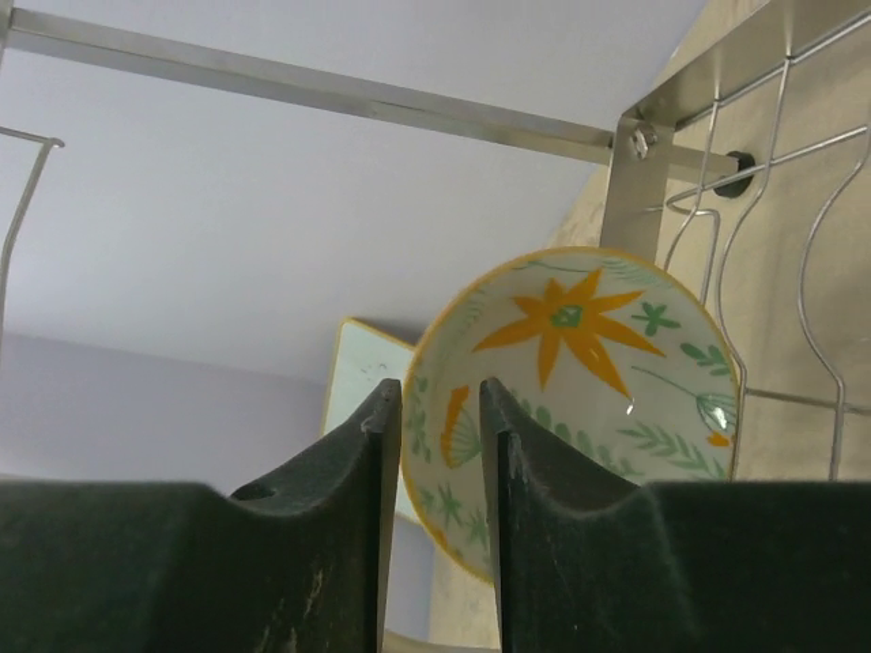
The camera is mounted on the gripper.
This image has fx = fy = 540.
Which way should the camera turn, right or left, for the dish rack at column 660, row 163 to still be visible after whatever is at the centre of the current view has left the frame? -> right
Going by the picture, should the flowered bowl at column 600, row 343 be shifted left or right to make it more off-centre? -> right
